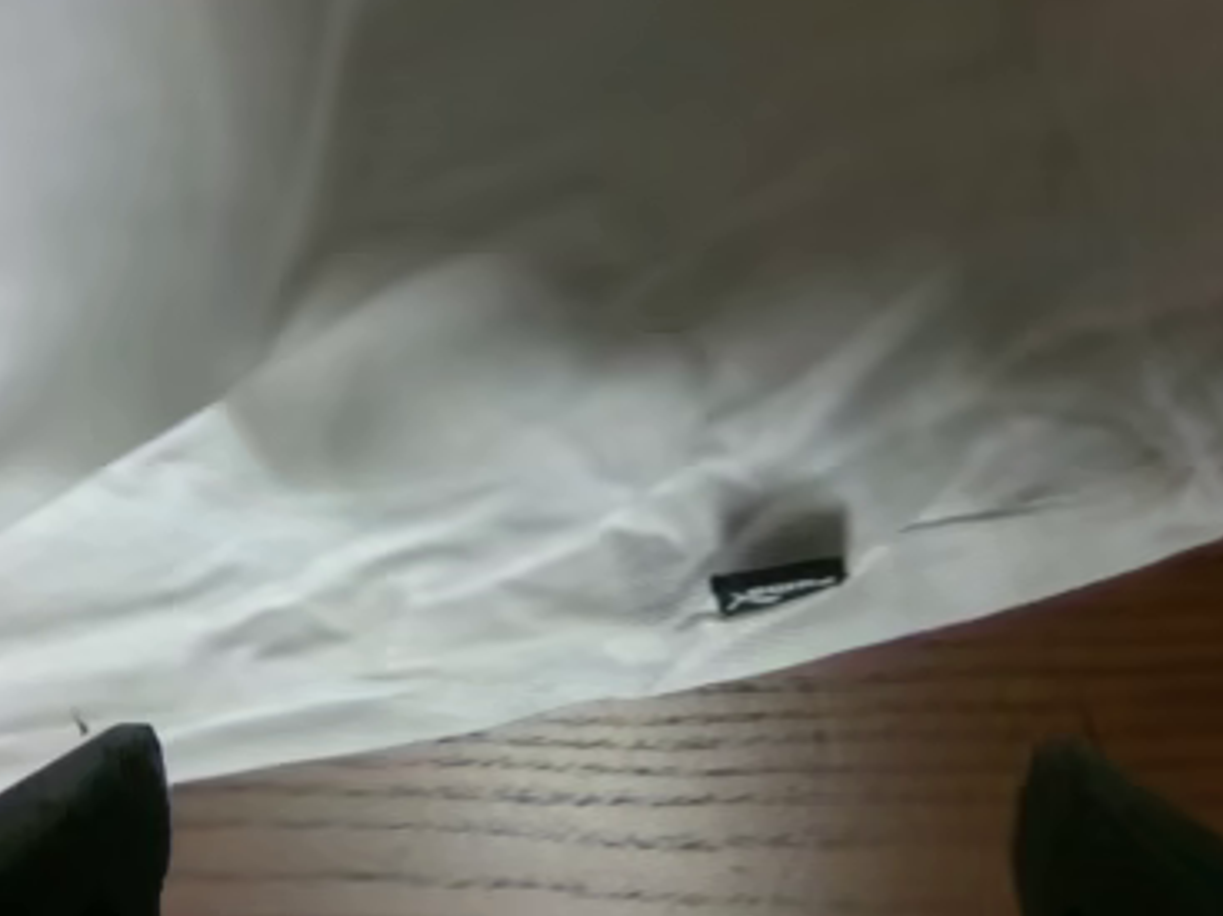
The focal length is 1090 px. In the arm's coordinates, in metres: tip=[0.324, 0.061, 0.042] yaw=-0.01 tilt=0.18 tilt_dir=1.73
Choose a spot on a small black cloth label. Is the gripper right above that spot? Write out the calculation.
Small black cloth label: pixel (751, 591)
Spot straight below the gripper: (603, 574)
Offset right in the picture ≈ 0.020 m
Offset up in the picture ≈ -0.003 m
Picture right, in the arm's axes = (cos(yaw), sin(yaw)) = (cos(-0.01), sin(-0.01)) = (1.000, -0.010)
Picture up, in the arm's axes = (-sin(yaw), cos(yaw)) = (0.010, 1.000)
Move = offset right × picture right + offset up × picture up = 0.020 × (1.000, -0.010) + (-0.003) × (0.010, 1.000) = (0.020, -0.003) m
Target = tip + move = (0.324, 0.061) + (0.020, -0.003) = (0.344, 0.058) m
Distance to move = √(0.020² + (-0.003)²) = 0.02022 m
Lined up (within 0.02 m)? 0.02022 ≥ 0.02, so no
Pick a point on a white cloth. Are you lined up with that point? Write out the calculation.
White cloth: pixel (291, 248)
Spot straight below the gripper: (603, 574)
Offset right in the picture ≈ -0.040 m
Offset up in the picture ≈ 0.044 m
Picture right, in the arm's axes = (cos(yaw), sin(yaw)) = (cos(-0.01), sin(-0.01)) = (1.000, -0.010)
Picture up, in the arm's axes = (-sin(yaw), cos(yaw)) = (0.010, 1.000)
Move = offset right × picture right + offset up × picture up = -0.040 × (1.000, -0.010) + 0.044 × (0.010, 1.000) = (-0.040, 0.044) m
Target = tip + move = (0.324, 0.061) + (-0.040, 0.044) = (0.284, 0.105) m
Distance to move = √((-0.040)² + 0.044²) = 0.059 m
Lined up (within 0.02 m)? 0.059 ≥ 0.02, so no
